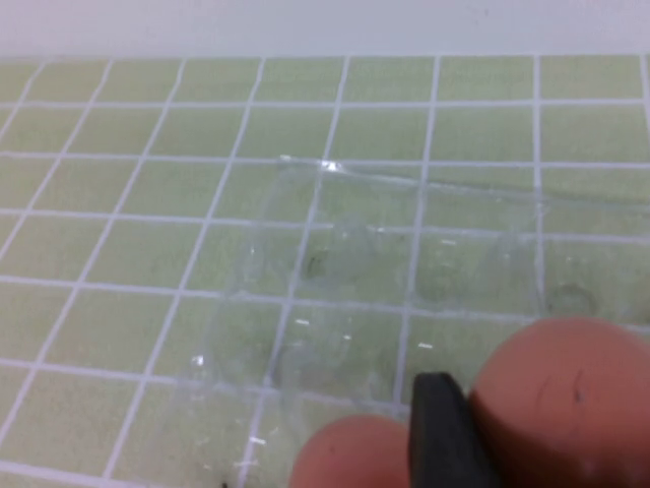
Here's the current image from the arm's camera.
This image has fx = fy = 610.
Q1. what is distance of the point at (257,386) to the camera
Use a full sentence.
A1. From where the picture was taken, the point at (257,386) is about 23.1 cm away.

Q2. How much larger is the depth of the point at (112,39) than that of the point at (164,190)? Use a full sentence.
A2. Depth-wise, the point at (112,39) exceeds the point at (164,190) by 6.4 cm.

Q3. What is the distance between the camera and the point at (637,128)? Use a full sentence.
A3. The depth of the point at (637,128) is 28.4 cm.

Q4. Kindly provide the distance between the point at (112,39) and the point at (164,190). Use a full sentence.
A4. The distance from the point at (112,39) to the point at (164,190) is 12.4 cm.

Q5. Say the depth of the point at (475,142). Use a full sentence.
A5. The scene depth at the point at (475,142) is 29.2 cm.

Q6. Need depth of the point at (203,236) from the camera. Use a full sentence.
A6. The distance from the camera to the point at (203,236) is 28.0 cm.

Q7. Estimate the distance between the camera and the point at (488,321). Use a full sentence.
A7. The point at (488,321) lies at roughly 23.6 cm from the camera.

